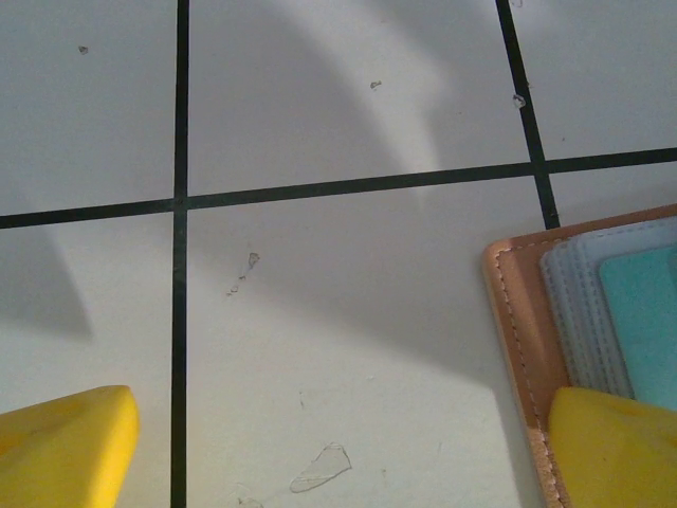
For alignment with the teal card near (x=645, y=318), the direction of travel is right.
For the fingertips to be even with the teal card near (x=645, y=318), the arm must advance 0.008 m.
